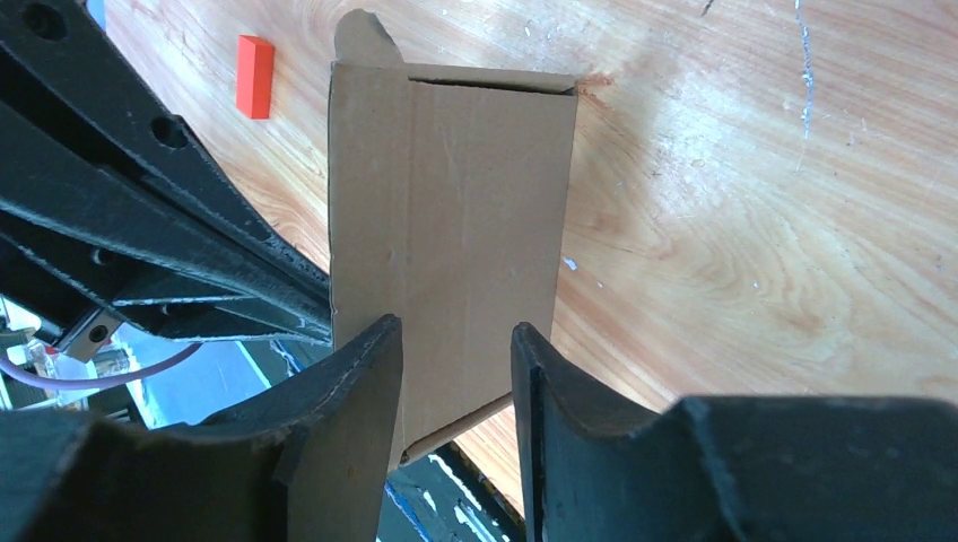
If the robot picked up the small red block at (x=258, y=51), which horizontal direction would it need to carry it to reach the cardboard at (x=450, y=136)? Right.
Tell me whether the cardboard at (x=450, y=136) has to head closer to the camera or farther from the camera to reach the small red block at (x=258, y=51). Farther.
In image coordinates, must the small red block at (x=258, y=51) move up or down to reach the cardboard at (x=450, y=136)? Down.
